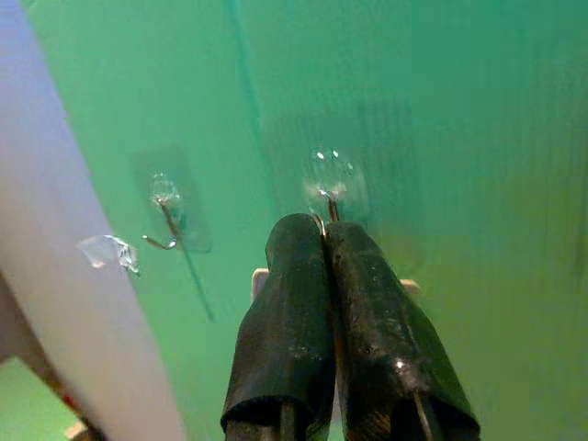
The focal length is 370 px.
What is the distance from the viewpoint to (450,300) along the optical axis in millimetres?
117

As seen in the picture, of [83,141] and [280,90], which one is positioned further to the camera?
[83,141]

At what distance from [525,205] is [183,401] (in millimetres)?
309

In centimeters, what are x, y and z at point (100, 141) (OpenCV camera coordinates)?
(-11.6, -4.4, 22.4)

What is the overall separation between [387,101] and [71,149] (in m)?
0.243

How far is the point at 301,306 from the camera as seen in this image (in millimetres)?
63

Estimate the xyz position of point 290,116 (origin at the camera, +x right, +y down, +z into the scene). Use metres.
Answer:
(-0.001, -0.033, 0.126)

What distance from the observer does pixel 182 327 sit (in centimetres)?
25.1

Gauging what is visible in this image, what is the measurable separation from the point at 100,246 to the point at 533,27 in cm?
31.1

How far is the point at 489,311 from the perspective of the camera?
0.365 ft

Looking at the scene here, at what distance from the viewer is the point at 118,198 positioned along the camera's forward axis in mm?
238

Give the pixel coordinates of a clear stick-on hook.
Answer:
[328, 180]

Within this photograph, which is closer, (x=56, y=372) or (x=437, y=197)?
(x=437, y=197)

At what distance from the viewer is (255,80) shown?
12.9 cm

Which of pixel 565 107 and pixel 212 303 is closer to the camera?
pixel 565 107

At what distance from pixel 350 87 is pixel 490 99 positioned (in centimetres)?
3.7

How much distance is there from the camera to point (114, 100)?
0.195 meters

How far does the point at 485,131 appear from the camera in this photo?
0.091 meters
